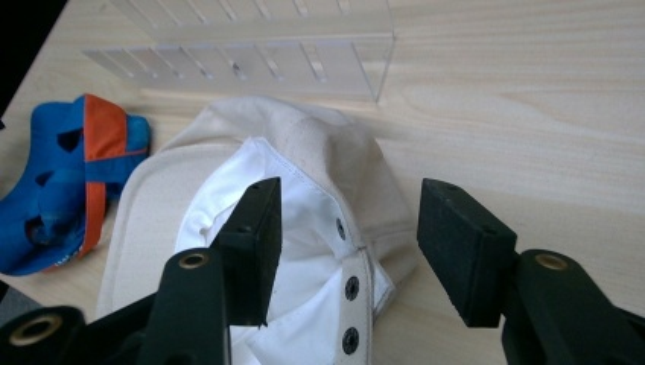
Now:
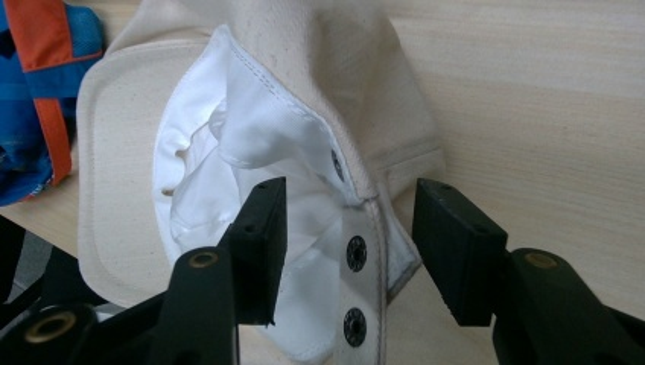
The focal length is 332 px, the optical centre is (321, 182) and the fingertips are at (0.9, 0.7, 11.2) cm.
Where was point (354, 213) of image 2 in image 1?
[351, 260]
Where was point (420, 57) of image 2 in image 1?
[398, 165]
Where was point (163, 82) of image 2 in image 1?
[198, 174]
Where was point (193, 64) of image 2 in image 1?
[225, 162]
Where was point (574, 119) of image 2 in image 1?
[508, 213]
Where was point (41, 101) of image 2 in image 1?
[92, 184]
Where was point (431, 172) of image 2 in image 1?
[405, 247]
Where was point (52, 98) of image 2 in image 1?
[101, 182]
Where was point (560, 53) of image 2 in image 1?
[493, 167]
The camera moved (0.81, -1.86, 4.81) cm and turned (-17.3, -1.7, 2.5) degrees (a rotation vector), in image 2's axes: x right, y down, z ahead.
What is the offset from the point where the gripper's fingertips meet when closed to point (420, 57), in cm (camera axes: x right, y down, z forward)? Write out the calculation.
Same point in image 1: (398, 165)
Lens distortion: small
Corrected for the turn = (398, 165) rotated by (17.3, 1.7, -2.5) degrees = (411, 55)
Shift in x = 411 - 420 = -9 px, too small to triangulate
Depth by eye ~ 17.1 cm
Right of the camera = (x - centre x) * depth / focal length = (420 - 321) * 17.1 / 332 = 5.1 cm
Down from the camera = (y - centre y) * depth / focal length = (57 - 182) * 17.1 / 332 = -6.4 cm
From the fingertips = (right, down, depth) - fingertips = (5.1, -6.4, 17.1) - (0.9, 0.7, 11.2) = (4.2, -7.1, 5.9) cm
Would the fingertips close on that exact spot? no
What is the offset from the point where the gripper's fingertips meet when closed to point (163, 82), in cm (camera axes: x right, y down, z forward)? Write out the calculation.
Same point in image 1: (198, 174)
Lens distortion: small
Corrected for the turn = (198, 174) rotated by (17.3, 1.7, -2.5) degrees = (201, 76)
Shift in x = 201 - 163 = 38 px
Pixels from centre = 201 - 321 = -120 px
Depth = (focal length * move right - pixels from centre * move ahead) / shift = (332 * 0.81 - (-120) * 4.81) / 38 = (268.92 - (-577.2)) / 38 = 846.12 / 38 = 22.3 cm
Right of the camera = (x - centre x) * depth / focal length = (163 - 321) * 22.3 / 332 = -10.6 cm
Down from the camera = (y - centre y) * depth / focal length = (82 - 182) * 22.3 / 332 = -6.7 cm
From the fingertips = (right, down, depth) - fingertips = (-10.6, -6.7, 22.3) - (0.9, 0.7, 11.2) = (-11.5, -7.4, 11.1) cm
Would the fingertips close on that exact spot? no
